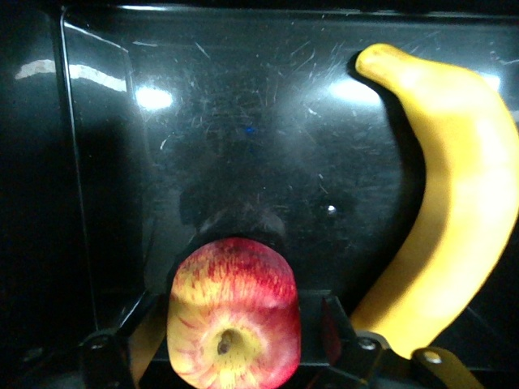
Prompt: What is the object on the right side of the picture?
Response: A yellow banana

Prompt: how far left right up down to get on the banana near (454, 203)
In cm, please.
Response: right: 10.3; up: 6.1

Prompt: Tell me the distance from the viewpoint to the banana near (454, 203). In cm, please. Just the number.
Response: 14.9

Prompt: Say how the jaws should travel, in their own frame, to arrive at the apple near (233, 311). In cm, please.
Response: left: 0.1; up: 2.0; back: 3.8

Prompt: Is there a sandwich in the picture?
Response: No, there is no sandwich in view.

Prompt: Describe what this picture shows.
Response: A red and yellow apple and a yellow banana lie in a shiny black tray, with parts of a gripper visible at the bottom edge.

